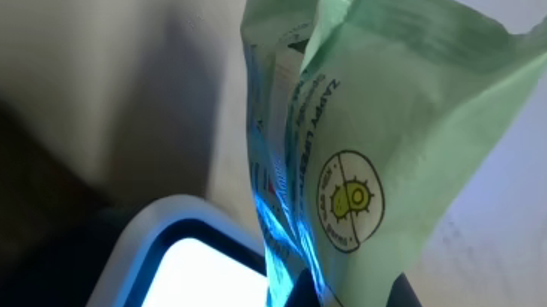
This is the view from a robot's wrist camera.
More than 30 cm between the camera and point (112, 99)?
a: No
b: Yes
a
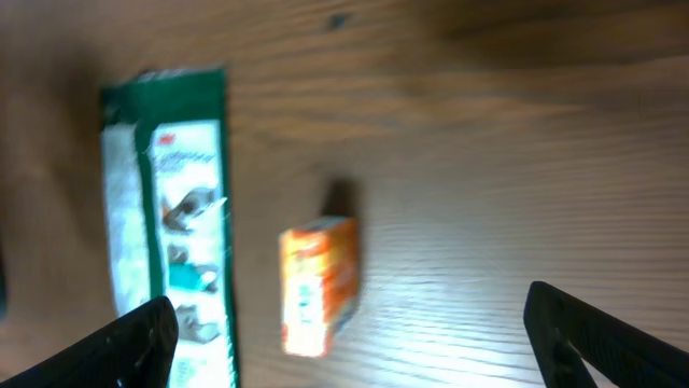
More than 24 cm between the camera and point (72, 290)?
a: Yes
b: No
a
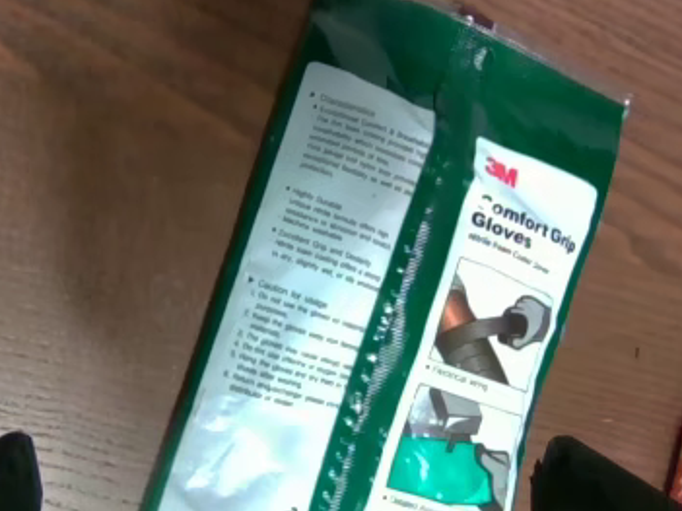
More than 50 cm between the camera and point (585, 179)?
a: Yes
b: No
b
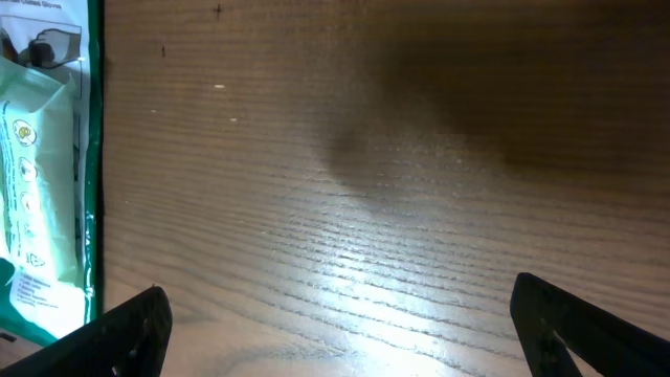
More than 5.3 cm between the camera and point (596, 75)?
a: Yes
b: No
a
